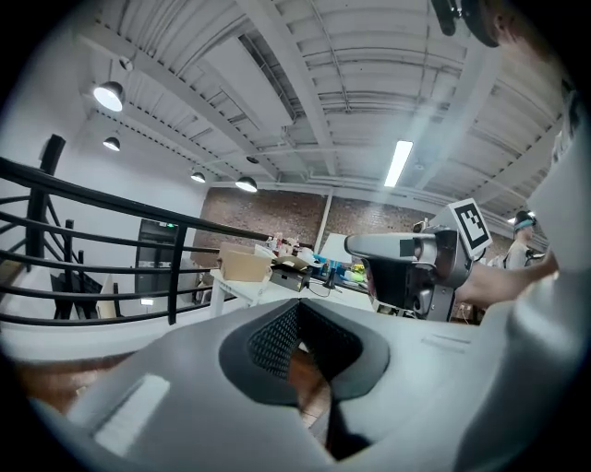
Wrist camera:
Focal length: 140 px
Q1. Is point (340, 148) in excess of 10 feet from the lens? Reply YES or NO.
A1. NO.

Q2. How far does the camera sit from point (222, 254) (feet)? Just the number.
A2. 2.2

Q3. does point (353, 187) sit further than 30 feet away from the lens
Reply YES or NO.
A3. NO.

